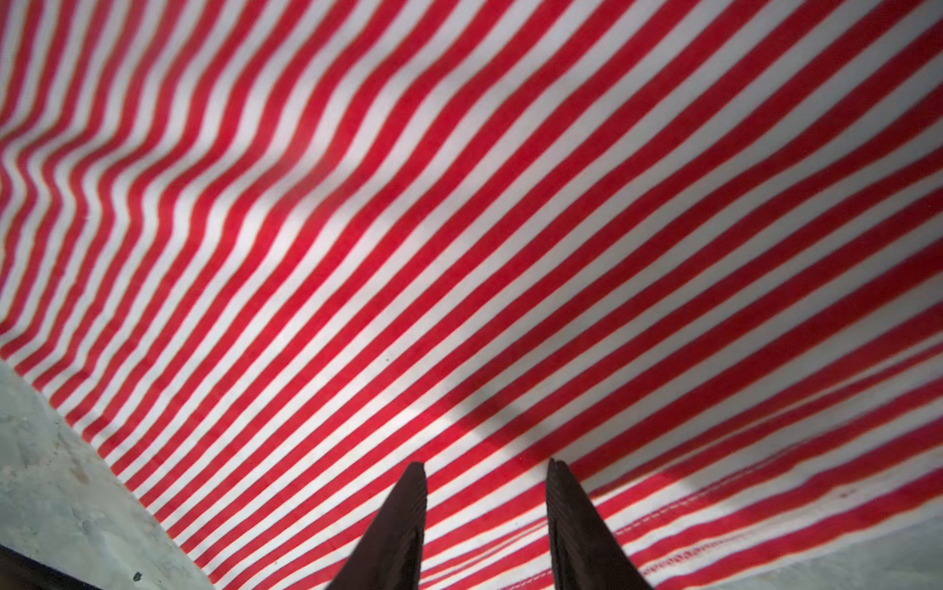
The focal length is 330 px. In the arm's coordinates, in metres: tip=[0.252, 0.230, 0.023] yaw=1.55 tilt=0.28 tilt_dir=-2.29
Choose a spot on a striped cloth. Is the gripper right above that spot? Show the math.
Striped cloth: at (479, 238)
Going straight down, the gripper lands at: (485, 454)
Offset right in the picture: about -0.003 m
Offset up in the picture: about 0.063 m
Picture right, in the arm's axes = (cos(yaw), sin(yaw)) = (cos(1.55), sin(1.55)) = (0.021, 1.000)
Picture up, in the arm's axes = (-sin(yaw), cos(yaw)) = (-1.000, 0.021)
Move = offset right * picture right + offset up * picture up = -0.003 * (0.021, 1.000) + 0.063 * (-1.000, 0.021) = (-0.063, -0.002) m
Goal = tip + move = (0.252, 0.230) + (-0.063, -0.002) = (0.189, 0.228) m
Distance to move = sqrt((-0.063)^2 + (-0.002)^2) = 0.063 m
Lined up (within 0.02 m)? 0.063 >= 0.02, so no
